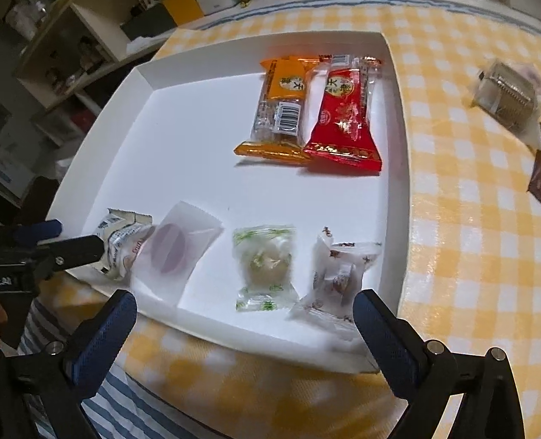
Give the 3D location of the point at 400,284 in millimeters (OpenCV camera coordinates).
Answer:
(64, 32, 115)

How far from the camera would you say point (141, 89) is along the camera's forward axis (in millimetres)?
297

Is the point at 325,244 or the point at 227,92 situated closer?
the point at 325,244

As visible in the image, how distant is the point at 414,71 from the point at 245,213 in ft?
0.727

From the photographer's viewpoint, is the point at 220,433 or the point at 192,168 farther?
the point at 192,168

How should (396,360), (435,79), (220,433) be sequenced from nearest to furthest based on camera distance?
1. (396,360)
2. (220,433)
3. (435,79)

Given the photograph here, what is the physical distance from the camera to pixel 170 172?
9.36 inches

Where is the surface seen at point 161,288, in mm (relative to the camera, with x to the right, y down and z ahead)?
(-83, 54, 185)

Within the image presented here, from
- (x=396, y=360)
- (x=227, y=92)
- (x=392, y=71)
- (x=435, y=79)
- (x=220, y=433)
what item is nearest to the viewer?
(x=396, y=360)

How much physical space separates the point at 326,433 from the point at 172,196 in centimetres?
22.2

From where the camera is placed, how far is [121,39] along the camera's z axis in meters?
0.510

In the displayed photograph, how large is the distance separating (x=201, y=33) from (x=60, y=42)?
942mm

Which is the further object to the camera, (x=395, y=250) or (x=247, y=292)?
(x=247, y=292)

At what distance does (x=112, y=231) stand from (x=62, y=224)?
0.102 m

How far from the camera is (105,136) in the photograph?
264 millimetres

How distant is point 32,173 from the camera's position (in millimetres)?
1113

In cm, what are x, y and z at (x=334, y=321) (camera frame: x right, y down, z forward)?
(3.9, 6.0, 14.5)

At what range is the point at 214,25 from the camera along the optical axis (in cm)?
37.0

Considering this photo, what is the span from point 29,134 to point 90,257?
180.1cm

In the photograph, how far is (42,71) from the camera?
68.3 centimetres

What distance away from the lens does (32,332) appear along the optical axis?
203mm

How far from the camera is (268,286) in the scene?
0.162m

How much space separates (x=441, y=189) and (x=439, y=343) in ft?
0.440
